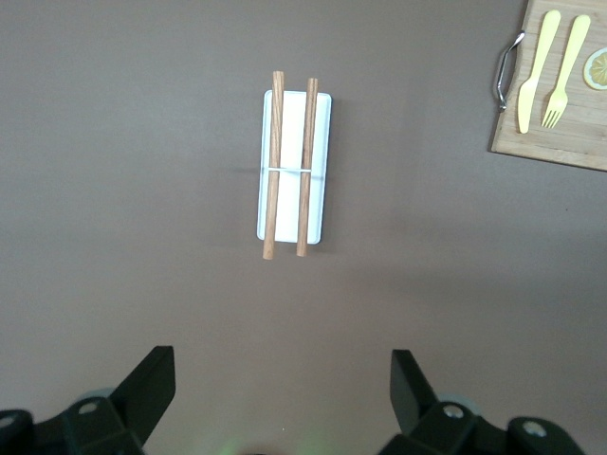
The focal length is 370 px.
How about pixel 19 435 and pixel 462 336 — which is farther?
pixel 462 336

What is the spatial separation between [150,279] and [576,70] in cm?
75.8

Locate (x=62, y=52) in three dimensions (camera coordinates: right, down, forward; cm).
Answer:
(-39.3, -28.8, 58.6)

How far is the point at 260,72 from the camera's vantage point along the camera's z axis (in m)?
0.580

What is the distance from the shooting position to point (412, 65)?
22.38 inches

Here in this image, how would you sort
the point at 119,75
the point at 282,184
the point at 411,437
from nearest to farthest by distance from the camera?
the point at 411,437 → the point at 282,184 → the point at 119,75

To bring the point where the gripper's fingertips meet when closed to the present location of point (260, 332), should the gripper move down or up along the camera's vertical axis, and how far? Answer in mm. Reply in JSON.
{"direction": "down", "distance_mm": 116}

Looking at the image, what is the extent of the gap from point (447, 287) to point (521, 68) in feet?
1.181

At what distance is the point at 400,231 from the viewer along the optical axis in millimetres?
612

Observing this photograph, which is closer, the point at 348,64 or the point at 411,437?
the point at 411,437

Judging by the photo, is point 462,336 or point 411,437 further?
point 462,336

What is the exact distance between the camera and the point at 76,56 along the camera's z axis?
58.6cm

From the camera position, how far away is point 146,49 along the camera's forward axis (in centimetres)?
58.1

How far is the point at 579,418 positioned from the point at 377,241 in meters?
0.484

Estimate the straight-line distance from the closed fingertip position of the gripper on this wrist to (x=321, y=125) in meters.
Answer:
0.471

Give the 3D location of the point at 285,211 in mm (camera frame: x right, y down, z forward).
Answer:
(-33, -31, 571)

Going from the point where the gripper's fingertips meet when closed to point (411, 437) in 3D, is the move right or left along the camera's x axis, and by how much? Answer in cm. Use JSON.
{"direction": "right", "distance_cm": 3.6}

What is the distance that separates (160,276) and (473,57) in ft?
2.051

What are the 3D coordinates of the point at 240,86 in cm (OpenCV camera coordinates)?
(-10.5, -23.1, 58.5)

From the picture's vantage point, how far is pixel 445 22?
556mm

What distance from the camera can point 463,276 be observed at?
61.9cm

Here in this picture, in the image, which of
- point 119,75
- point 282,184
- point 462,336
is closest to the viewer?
point 282,184

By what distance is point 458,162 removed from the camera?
1.934ft

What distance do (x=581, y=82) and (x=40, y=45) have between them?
0.845 meters

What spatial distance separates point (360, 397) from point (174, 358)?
34.5 centimetres

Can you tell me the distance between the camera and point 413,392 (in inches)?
4.62

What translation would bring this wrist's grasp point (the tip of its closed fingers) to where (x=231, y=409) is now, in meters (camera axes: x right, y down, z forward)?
(-0.128, 0.268, 0.515)
